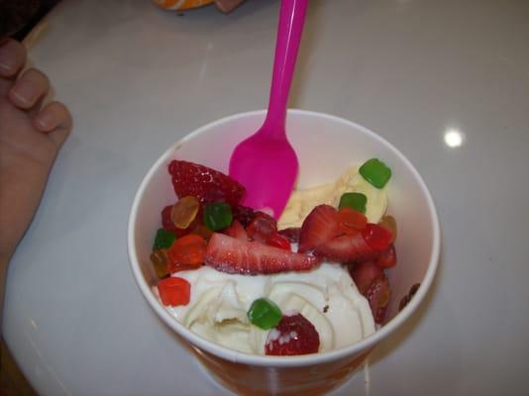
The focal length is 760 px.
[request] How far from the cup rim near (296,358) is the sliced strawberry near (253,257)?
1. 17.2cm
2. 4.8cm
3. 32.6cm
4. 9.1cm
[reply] 2. 4.8cm
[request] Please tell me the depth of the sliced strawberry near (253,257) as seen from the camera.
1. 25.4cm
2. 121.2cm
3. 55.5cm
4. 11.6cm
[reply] 1. 25.4cm
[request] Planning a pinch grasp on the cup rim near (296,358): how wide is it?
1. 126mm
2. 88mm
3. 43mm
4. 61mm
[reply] 2. 88mm
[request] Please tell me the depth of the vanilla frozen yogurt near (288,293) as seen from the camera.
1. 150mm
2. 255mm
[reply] 2. 255mm
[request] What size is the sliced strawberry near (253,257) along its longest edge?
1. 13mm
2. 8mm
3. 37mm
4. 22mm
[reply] 3. 37mm
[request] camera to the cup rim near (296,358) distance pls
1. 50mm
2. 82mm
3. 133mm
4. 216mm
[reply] 4. 216mm
